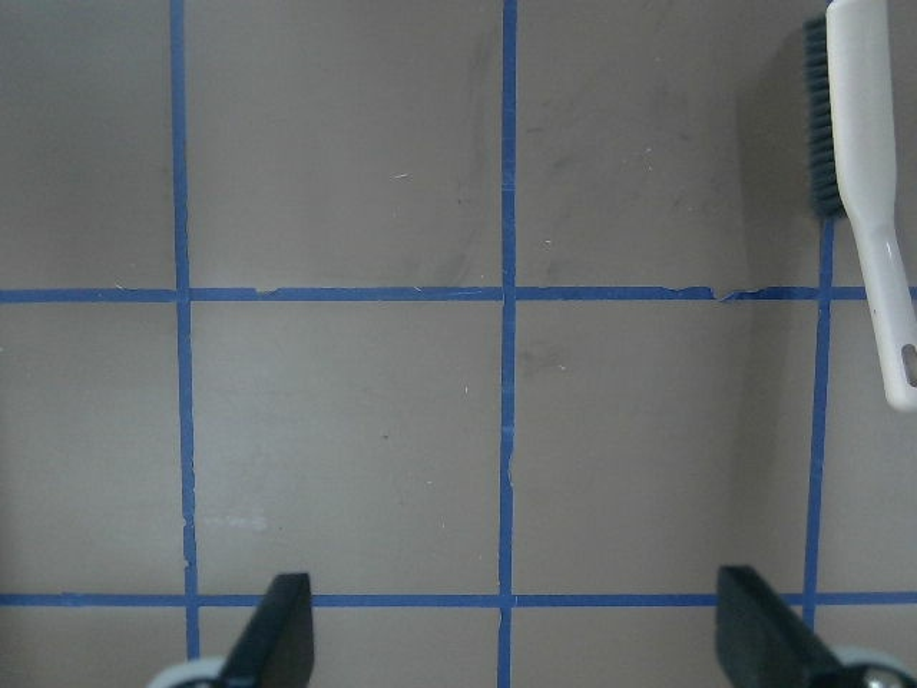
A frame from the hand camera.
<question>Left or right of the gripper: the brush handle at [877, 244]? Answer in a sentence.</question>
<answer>To center on the brush handle at [877, 244], the arm must translate right.</answer>
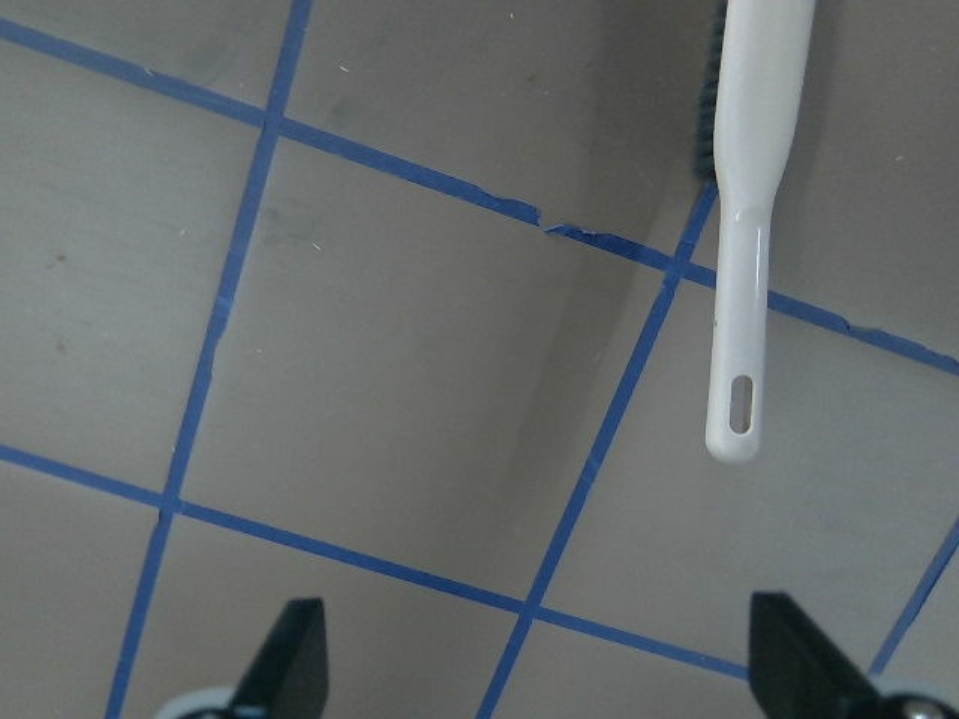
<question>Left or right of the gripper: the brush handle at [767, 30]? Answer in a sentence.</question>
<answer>To center on the brush handle at [767, 30], the arm must translate right.</answer>
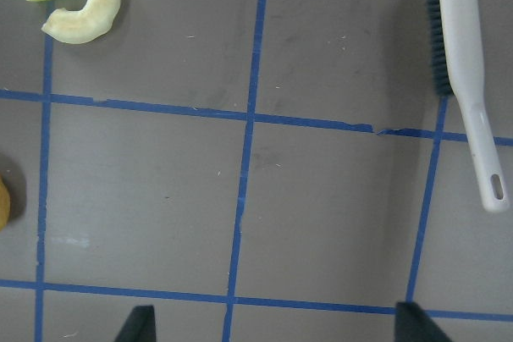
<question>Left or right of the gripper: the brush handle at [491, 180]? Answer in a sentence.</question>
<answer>To center on the brush handle at [491, 180], the arm must translate right.</answer>
